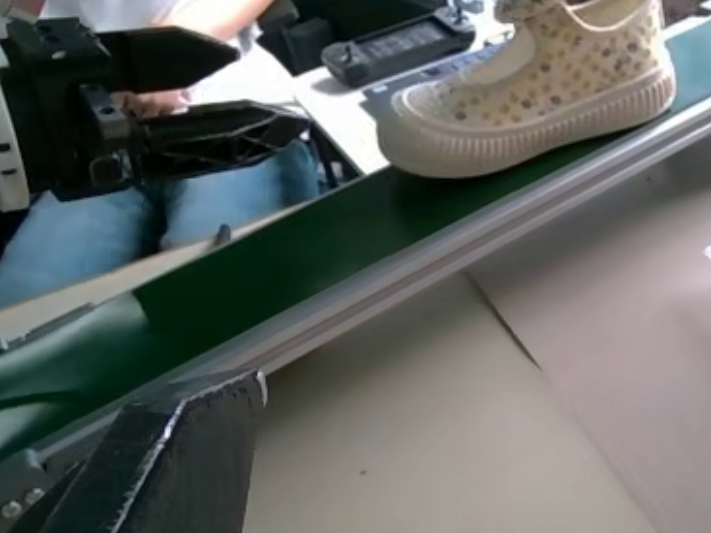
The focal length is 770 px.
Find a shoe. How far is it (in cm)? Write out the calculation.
Pixel: (582, 72)
Edges: (380, 116), (662, 25)
Size in pixels = √((662 − 380)² + (116 − 25)²) = 296 px
Real size ≈ 13.2 cm
Distance = focal length × real size / size in pixels = 770 × 13.2 / 296 = 34.3 cm
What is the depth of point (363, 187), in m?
0.373
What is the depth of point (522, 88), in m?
0.336
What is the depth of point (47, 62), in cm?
29.0
